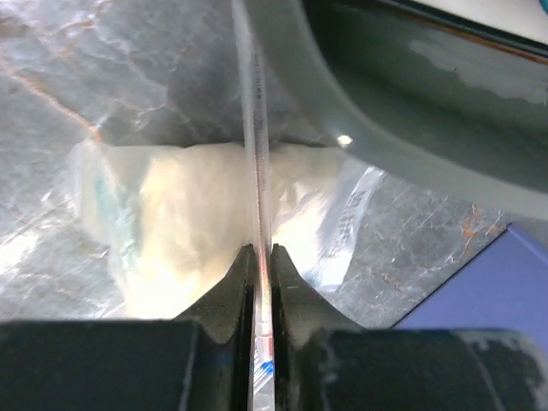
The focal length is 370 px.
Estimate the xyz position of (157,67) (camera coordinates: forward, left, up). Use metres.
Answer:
(0.121, 0.038, 0.045)

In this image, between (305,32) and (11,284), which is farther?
(11,284)

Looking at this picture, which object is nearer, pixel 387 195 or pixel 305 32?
pixel 305 32

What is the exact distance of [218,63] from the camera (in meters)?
0.12

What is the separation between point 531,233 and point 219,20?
0.21 metres

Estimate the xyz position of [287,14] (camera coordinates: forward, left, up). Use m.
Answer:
(0.062, -0.002, 0.032)

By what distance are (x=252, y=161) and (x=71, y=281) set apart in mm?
96

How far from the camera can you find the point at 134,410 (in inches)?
1.15

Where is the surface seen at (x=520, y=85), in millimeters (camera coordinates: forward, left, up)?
(151, -99, 49)

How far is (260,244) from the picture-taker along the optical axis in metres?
0.16

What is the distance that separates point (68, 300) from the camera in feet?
0.54

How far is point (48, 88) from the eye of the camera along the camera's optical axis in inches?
4.57

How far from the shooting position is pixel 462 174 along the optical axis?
0.09 meters

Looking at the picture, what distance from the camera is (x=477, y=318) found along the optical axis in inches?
8.05

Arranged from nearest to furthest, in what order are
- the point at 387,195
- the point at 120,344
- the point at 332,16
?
the point at 120,344 < the point at 332,16 < the point at 387,195

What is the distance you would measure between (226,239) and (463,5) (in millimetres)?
111

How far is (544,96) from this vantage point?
6.15 inches

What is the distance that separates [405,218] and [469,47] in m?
0.08

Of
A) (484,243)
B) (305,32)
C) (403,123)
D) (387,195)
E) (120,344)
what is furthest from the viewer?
(484,243)

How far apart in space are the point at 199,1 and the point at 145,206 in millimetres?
73

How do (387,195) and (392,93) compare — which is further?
(387,195)

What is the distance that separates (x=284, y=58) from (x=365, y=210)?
0.406 feet

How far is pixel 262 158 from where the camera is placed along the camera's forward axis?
146 millimetres
